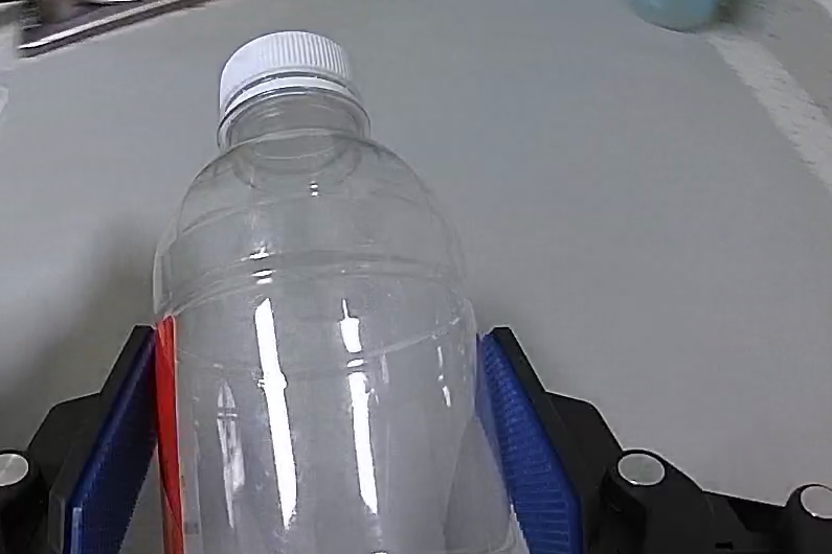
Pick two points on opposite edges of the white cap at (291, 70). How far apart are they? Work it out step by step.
True span ≈ 2.8 cm
Edges: (220, 83), (349, 61)
Span in the image = √((349 − 220)² + (83 − 61)²) = 131 px
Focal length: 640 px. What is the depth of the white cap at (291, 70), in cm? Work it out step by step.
Depth = focal length × true span ÷ span in the image = 640 × 2.8 ÷ 131 = 13.7 cm
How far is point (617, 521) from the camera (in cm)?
6.6
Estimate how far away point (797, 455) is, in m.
0.200
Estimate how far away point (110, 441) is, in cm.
8.2
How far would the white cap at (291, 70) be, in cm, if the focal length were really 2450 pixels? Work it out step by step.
Depth = focal length × true span ÷ span in the image = 2450 × 2.8 ÷ 131 = 52.4 cm
